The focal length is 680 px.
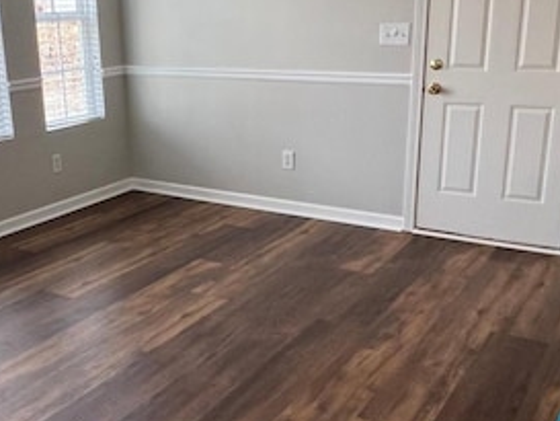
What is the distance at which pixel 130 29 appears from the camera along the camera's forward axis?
16.2 ft

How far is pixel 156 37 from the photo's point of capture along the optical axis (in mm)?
4852

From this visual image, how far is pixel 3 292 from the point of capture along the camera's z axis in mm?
3332

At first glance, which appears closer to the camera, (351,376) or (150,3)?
(351,376)

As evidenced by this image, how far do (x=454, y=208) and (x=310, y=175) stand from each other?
92 centimetres

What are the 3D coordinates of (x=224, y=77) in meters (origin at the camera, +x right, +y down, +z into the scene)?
(-0.40, -0.91, 4.67)

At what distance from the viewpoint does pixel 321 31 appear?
425 cm

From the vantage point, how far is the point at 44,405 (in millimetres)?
2376

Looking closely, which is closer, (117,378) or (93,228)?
(117,378)

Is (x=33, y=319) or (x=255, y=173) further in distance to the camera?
(x=255, y=173)

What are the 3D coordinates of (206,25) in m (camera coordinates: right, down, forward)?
(-0.52, -1.26, 4.64)

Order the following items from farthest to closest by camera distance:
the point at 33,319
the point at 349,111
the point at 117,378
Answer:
the point at 349,111 > the point at 33,319 > the point at 117,378

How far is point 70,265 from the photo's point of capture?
3703 millimetres

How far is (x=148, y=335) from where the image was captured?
2.92 m

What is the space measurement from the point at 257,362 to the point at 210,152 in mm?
2427

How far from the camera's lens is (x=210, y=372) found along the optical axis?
104 inches

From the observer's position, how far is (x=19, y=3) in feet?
13.2

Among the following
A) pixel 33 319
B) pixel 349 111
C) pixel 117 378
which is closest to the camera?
pixel 117 378

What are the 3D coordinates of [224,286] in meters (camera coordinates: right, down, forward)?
(-0.29, 0.39, 3.45)

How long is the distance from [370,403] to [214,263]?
150cm

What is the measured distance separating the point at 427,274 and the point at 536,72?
119 cm

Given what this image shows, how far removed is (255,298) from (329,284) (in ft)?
1.36

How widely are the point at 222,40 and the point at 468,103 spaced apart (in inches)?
65.1
